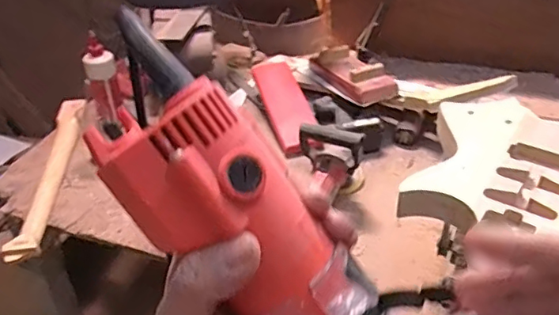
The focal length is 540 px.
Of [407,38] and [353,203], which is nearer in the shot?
[353,203]

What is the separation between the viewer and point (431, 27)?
1476 millimetres

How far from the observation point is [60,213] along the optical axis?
1.10 meters

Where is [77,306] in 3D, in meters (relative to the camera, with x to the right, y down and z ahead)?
(-0.536, 0.396, 1.444)

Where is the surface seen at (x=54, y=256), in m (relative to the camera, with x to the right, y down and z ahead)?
(-0.559, 0.245, 1.350)

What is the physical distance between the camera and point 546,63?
1535 mm

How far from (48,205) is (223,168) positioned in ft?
3.24

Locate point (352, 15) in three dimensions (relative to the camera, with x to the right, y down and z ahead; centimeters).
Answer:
(21.9, -42.8, 162.4)

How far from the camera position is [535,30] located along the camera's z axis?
149.6 cm

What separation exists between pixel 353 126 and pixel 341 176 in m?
0.18

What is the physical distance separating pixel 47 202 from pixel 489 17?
1220 mm

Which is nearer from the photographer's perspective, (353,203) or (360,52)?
(353,203)

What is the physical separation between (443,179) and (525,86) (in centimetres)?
90.6

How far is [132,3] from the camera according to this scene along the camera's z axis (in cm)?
125.9

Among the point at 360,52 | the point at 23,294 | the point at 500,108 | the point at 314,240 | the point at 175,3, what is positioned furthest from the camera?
the point at 23,294

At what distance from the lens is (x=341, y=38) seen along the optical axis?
1.63 meters

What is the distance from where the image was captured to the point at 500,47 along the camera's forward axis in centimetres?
152.9

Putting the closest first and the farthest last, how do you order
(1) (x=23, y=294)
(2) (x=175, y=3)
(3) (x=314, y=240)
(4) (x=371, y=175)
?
1. (3) (x=314, y=240)
2. (4) (x=371, y=175)
3. (2) (x=175, y=3)
4. (1) (x=23, y=294)

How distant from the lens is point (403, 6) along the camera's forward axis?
1415mm

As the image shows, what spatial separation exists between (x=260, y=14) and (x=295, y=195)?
1.34 m

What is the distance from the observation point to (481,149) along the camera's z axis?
692mm

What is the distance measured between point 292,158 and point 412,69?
53.3 cm

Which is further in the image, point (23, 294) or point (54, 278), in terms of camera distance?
point (23, 294)
